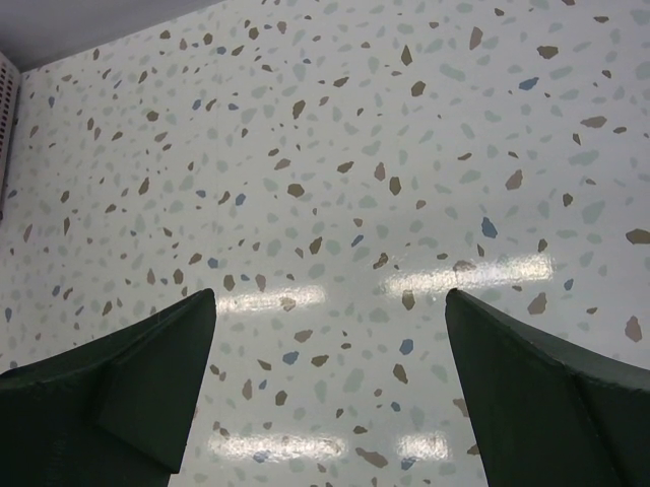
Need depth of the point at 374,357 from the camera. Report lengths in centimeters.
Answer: 39.2cm
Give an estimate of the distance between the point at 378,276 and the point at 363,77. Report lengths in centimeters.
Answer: 23.1cm
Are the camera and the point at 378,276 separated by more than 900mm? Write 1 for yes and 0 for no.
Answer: 0
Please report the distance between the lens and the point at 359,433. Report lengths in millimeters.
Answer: 381mm
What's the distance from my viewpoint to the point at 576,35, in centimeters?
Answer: 39.4cm
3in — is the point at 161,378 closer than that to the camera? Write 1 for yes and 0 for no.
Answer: 0
